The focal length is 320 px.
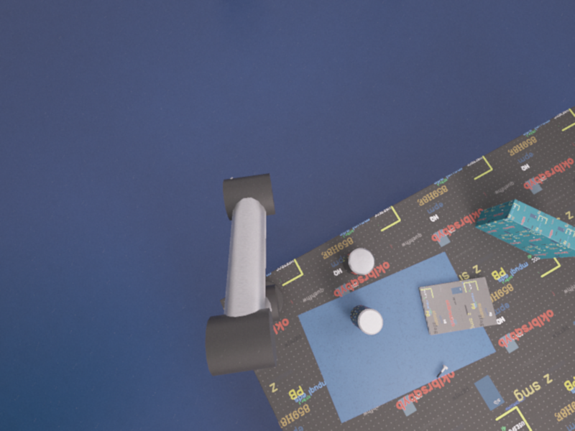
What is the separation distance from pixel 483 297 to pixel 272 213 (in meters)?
0.731

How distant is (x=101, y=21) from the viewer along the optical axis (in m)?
1.871

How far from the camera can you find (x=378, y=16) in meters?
1.860

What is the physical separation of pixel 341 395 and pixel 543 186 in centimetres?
92.5

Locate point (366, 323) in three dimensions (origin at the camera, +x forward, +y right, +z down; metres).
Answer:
(0.835, 0.211, 0.287)

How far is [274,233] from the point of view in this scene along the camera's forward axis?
1.618m

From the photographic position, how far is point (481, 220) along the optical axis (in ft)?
3.225

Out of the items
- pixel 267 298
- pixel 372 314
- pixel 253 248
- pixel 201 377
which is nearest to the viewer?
pixel 253 248

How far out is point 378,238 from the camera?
1001 mm

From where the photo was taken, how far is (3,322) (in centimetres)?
154.6

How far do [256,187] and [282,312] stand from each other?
1.583 feet

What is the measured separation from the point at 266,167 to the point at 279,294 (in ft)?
2.966

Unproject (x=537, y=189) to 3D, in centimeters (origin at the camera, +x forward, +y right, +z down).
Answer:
(102.7, 81.6, -8.5)

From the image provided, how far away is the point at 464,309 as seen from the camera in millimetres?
944

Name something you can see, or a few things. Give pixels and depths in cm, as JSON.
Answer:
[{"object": "can", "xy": [366, 319], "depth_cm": 83.7}, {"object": "book", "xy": [457, 305], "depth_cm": 94.7}, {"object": "box", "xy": [528, 230], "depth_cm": 85.7}]

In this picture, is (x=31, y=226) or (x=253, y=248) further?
(x=31, y=226)

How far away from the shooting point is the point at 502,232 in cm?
94.4

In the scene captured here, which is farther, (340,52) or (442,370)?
(340,52)
